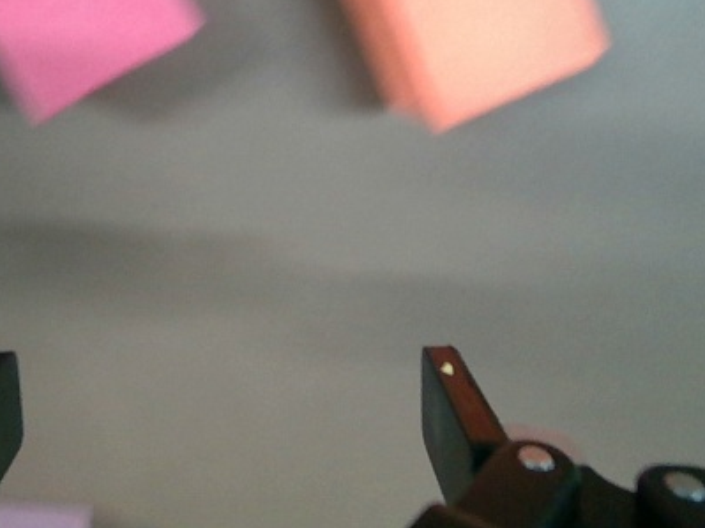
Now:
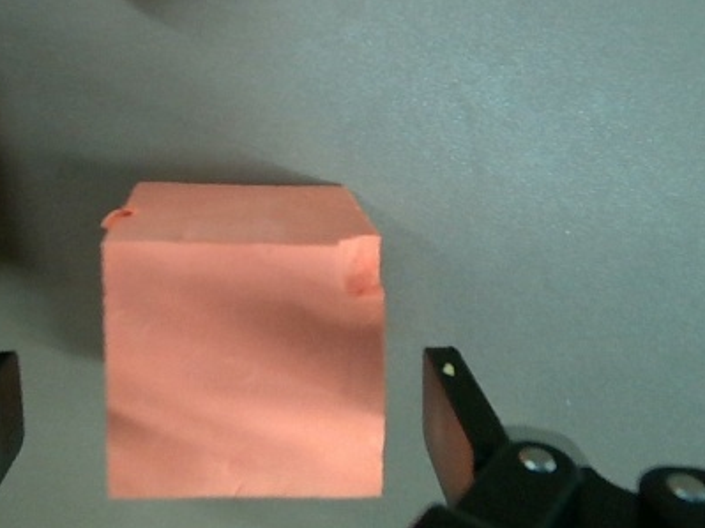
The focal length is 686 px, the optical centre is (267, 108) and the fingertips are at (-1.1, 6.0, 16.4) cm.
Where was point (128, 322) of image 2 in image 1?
out of view
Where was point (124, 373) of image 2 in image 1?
[427, 29]
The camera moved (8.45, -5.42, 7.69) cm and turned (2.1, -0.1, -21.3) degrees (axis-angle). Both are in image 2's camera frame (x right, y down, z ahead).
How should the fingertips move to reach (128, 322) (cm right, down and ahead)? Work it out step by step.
Same point in image 1: out of view, so can't triangulate
Estimated depth ~ 14.9 cm
Right of the camera = (x - centre x) * depth / focal length = (128 - 267) * 14.9 / 686 = -3.0 cm
Down from the camera = (y - centre y) * depth / focal length = (322 - 108) * 14.9 / 686 = 4.6 cm
From the fingertips = (right, down, depth) - fingertips = (-3.0, 4.6, 14.9) - (-1.1, 6.0, 16.4) = (-1.9, -1.4, -1.5) cm
Between the fingers? maybe
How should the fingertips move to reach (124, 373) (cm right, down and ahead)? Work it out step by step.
Same point in image 1: (427, 29)
Lens distortion: small
Without the rotation = (427, 29) rotated by (-2.1, 0.1, 21.3) degrees = (441, 117)
Shift in x = 441 - 124 = 317 px
Pixels from centre = 441 - 267 = 174 px
Depth = (focal length * move right - pixels from centre * move ahead) / shift = (686 * 8.45 - 174 * 7.69) / 317 = (5796.7 - 1338.06) / 317 = 4458.64 / 317 = 14.1 cm
Right of the camera = (x - centre x) * depth / focal length = (124 - 267) * 14.1 / 686 = -2.9 cm
Down from the camera = (y - centre y) * depth / focal length = (373 - 108) * 14.1 / 686 = 5.4 cm
From the fingertips = (right, down, depth) - fingertips = (-2.9, 5.4, 14.1) - (-1.1, 6.0, 16.4) = (-1.8, -0.6, -2.3) cm
Between the fingers? yes
